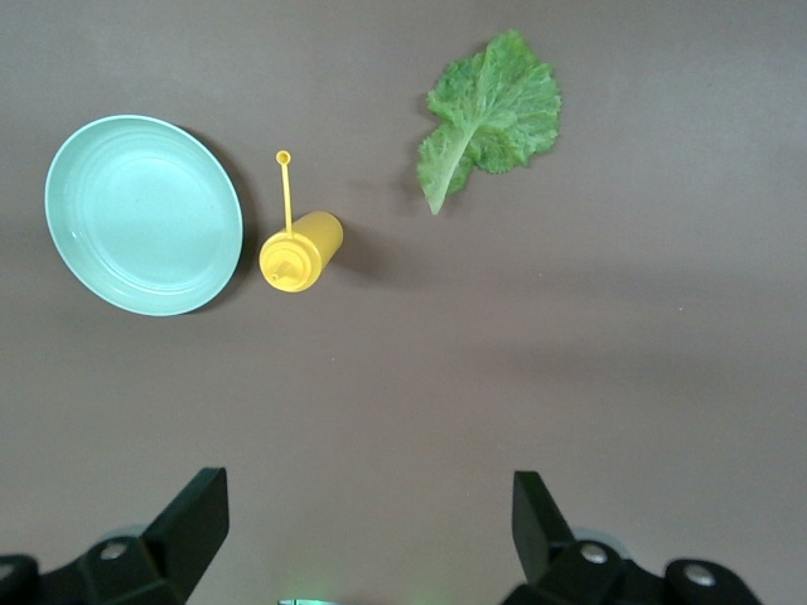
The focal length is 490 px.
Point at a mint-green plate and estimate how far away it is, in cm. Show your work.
Position in the image: (144, 211)
Opposite edges: (68, 139), (220, 290)
Span in pixels = sqrt((220 - 68)^2 + (290 - 139)^2) = 214 px
Physical span: about 20.0 cm
Distance from the camera = focal length * physical span / span in pixels = 490 * 20.0 / 214 = 45.8 cm
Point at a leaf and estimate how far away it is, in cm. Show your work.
Position in the image: (497, 97)
Opposite edges: (420, 151), (553, 78)
Span in pixels = sqrt((553 - 420)^2 + (151 - 78)^2) = 152 px
Physical span: about 13.9 cm
Distance from the camera = focal length * physical span / span in pixels = 490 * 13.9 / 152 = 44.8 cm
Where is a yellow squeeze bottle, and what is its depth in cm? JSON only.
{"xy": [295, 255], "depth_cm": 36.1}
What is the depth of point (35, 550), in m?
0.641
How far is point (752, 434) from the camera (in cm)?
55.6
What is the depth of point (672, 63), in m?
0.448
